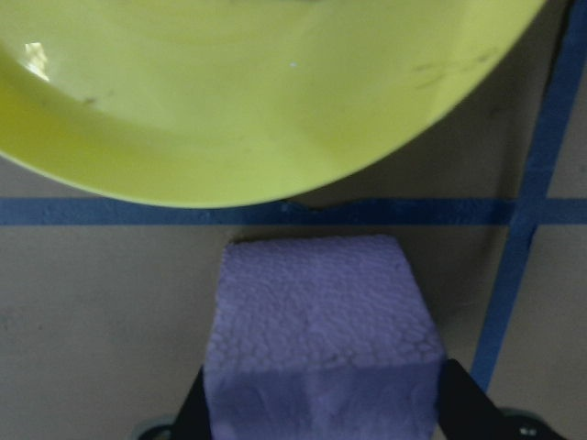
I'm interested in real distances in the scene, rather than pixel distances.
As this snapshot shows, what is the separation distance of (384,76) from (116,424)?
177mm

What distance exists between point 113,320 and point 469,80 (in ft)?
0.472

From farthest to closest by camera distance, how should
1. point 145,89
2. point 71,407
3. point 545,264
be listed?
point 71,407
point 545,264
point 145,89

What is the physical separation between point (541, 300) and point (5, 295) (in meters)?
0.200

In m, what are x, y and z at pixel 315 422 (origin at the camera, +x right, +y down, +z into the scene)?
(0.005, 0.049, 0.102)

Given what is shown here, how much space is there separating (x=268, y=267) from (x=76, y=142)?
2.55 inches

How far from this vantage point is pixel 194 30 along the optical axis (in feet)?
0.376

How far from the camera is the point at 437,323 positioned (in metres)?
0.165

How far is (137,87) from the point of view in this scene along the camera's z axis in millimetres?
119

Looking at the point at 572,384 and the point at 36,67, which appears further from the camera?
the point at 572,384

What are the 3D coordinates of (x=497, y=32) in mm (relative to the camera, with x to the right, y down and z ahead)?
(49, -46, 104)

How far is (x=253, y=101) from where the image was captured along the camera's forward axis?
12.1 cm

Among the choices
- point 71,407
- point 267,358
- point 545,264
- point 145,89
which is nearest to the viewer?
point 267,358

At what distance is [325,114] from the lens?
0.392 ft

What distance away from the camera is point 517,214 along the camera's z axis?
5.75 inches

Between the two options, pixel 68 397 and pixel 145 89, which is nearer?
pixel 145 89

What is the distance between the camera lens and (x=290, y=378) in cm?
9.6

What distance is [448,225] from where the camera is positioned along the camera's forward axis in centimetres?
14.7

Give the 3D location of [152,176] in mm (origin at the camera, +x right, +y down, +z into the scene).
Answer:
(-41, -12, 119)

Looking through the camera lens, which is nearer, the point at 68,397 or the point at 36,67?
the point at 36,67

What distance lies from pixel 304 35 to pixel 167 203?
0.059 m

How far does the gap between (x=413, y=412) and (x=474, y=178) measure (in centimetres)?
7.7

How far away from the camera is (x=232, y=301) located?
116 mm
